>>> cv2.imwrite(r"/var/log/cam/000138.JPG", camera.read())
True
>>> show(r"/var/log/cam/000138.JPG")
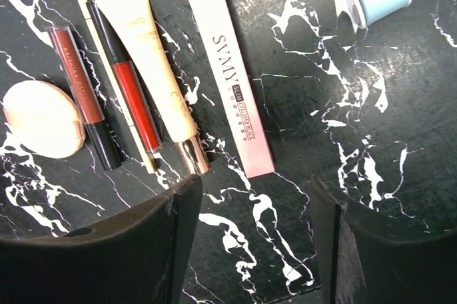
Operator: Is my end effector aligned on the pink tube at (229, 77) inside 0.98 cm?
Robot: no
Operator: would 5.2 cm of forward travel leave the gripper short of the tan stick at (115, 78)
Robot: yes
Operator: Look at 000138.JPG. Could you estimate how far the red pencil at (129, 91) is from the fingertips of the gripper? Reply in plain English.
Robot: Around 11.2 cm, I'd say.
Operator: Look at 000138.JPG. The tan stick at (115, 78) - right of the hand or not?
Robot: no
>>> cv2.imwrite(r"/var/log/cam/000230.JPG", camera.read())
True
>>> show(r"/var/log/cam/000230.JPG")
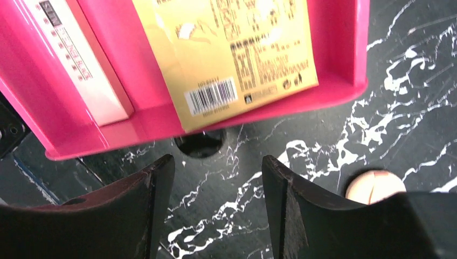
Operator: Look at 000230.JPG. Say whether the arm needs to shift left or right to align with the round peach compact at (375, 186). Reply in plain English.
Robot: Pretty sure it's right.
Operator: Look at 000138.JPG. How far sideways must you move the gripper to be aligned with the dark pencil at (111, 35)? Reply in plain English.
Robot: I'd say 9.0 cm to the left.
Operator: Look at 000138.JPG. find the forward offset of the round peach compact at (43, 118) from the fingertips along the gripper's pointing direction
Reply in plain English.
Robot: 6.8 cm or so.
